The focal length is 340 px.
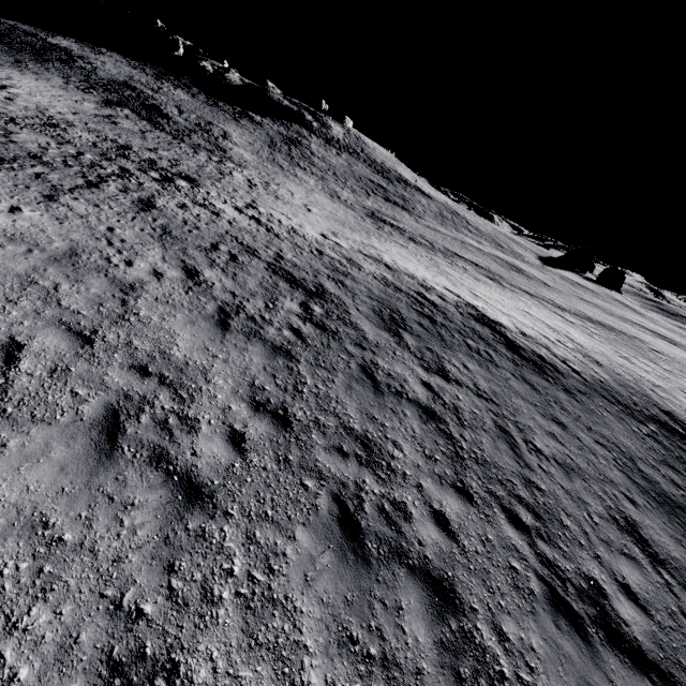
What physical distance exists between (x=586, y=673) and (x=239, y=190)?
86.2ft

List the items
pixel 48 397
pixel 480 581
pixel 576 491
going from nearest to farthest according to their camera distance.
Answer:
pixel 48 397, pixel 480 581, pixel 576 491

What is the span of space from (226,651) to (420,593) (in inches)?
114

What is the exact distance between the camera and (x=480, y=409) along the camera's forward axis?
9.98m

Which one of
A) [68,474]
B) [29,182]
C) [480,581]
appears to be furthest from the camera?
[29,182]

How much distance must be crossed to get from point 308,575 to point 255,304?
23.4 feet

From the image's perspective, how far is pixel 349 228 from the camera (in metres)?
26.5

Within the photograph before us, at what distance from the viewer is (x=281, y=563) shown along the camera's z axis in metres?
4.88

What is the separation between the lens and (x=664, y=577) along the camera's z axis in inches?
292

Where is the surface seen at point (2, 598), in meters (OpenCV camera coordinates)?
(-3.56, 2.68, 3.59)

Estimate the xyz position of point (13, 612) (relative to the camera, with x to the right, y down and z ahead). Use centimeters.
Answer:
(-341, 279, 355)

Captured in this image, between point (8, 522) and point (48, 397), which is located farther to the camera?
point (48, 397)

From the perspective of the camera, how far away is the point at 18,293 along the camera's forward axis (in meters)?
6.96

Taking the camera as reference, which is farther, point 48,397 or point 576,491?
point 576,491

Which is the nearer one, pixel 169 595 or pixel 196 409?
pixel 169 595

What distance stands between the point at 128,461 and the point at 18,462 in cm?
125

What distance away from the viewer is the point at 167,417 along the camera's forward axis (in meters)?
5.97

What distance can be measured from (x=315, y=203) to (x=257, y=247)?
18505 millimetres

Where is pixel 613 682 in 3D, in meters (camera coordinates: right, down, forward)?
(4.23, 5.30, 5.36)

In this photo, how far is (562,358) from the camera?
53.3 ft

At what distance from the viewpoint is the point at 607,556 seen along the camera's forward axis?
23.9 feet

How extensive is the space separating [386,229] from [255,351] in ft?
90.3

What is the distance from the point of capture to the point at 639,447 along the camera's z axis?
1159 cm
